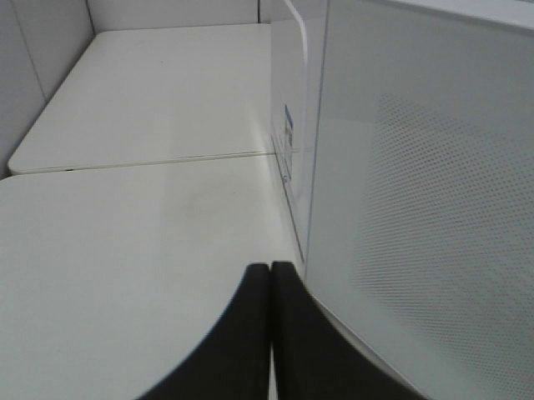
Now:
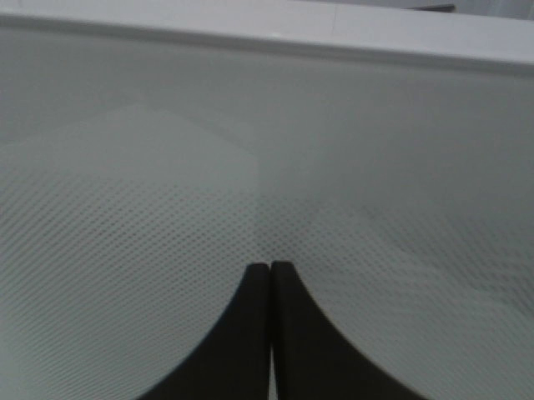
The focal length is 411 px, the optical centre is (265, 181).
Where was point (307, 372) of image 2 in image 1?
on the gripper
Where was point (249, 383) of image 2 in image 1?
on the gripper
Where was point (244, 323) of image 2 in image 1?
on the gripper
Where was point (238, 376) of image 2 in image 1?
on the gripper
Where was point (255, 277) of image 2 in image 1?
on the gripper
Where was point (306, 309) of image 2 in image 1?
on the gripper
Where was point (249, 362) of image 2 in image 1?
on the gripper
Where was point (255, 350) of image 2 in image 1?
on the gripper
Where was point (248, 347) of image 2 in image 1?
on the gripper
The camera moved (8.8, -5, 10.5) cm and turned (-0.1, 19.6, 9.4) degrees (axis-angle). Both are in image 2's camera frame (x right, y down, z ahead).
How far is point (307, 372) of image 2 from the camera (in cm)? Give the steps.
Match in image 1: it moves with the camera, so can't triangulate
Depth ≈ 6.8 cm
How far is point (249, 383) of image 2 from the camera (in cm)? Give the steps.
Match in image 1: it moves with the camera, so can't triangulate
Depth ≈ 6.5 cm
